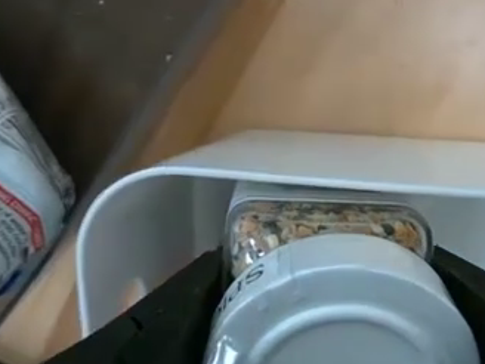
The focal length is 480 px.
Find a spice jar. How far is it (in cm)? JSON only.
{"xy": [278, 215], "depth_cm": 9.5}
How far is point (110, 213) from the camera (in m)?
0.115
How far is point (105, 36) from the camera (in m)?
0.172
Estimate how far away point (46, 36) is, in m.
0.173
